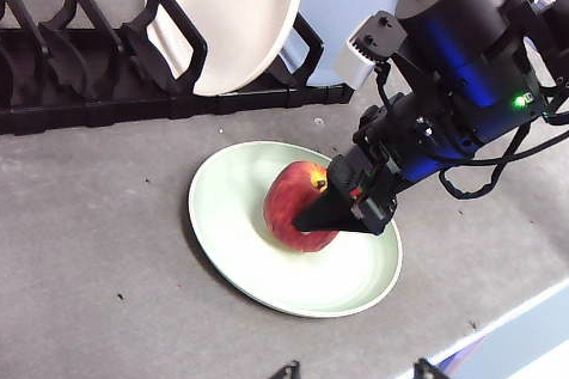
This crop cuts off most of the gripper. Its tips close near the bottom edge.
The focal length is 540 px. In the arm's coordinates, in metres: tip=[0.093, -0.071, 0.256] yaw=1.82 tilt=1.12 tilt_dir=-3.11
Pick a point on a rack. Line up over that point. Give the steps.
Rack: at (38, 53)
Spot straight below the gripper: below the picture
Error right in the picture ≈ -0.188 m
Error up in the picture ≈ 0.333 m
Picture right, in the arm's axes = (cos(yaw), sin(yaw)) = (cos(1.82), sin(1.82)) = (-0.247, 0.969)
Picture up, in the arm's axes = (-sin(yaw), cos(yaw)) = (-0.969, -0.247)
Move = error right * picture right + error up * picture up = -0.188 * (-0.247, 0.969) + 0.333 * (-0.969, -0.247) = (-0.276, -0.264) m
Target = tip + move = (0.093, -0.071) + (-0.276, -0.264) = (-0.183, -0.335) m
Length of the move = sqrt((-0.276)^2 + (-0.264)^2) = 0.382 m
Lined up already (within 0.02 m)? 0.382 >= 0.02, so no
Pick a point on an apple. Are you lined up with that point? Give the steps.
Apple: at (298, 203)
Spot straight below the gripper: below the picture
Error right in the picture ≈ 0.028 m
Error up in the picture ≈ 0.260 m
Picture right, in the arm's axes = (cos(yaw), sin(yaw)) = (cos(1.82), sin(1.82)) = (-0.247, 0.969)
Picture up, in the arm's axes = (-sin(yaw), cos(yaw)) = (-0.969, -0.247)
Move = error right * picture right + error up * picture up = 0.028 * (-0.247, 0.969) + 0.260 * (-0.969, -0.247) = (-0.259, -0.037) m
Target = tip + move = (0.093, -0.071) + (-0.259, -0.037) = (-0.166, -0.108) m
Length of the move = sqrt((-0.259)^2 + (-0.037)^2) = 0.262 m
Lined up (within 0.02 m)? 0.262 >= 0.02, so no
